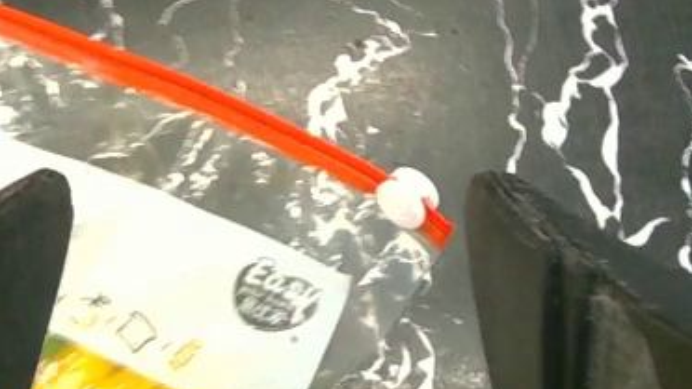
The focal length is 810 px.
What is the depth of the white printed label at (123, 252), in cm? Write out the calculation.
Physical size ≈ 5.2 cm
Edge pixels: (83, 346), (152, 188)
Size in the image = √((152 − 83)² + (346 − 188)²) = 172 px
Depth = focal length × physical size ÷ size in the image = 810 × 5.2 ÷ 172 = 24.5 cm
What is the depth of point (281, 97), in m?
0.364
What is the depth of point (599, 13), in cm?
38.0
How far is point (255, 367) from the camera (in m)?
0.238
